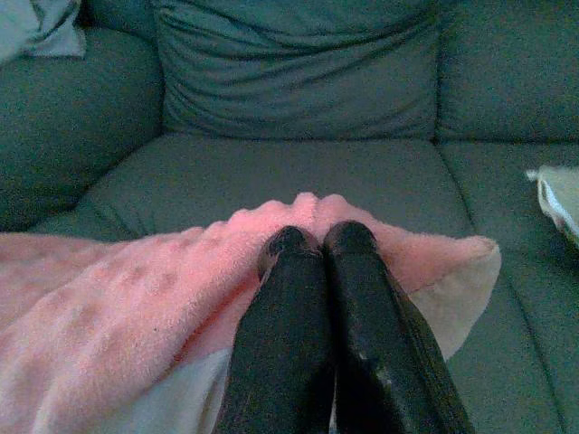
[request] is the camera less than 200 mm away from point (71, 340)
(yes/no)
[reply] Yes
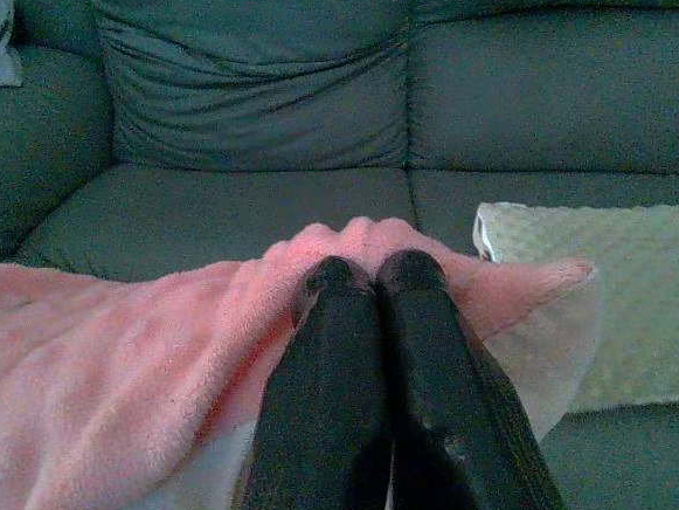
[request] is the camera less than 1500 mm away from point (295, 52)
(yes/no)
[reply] Yes
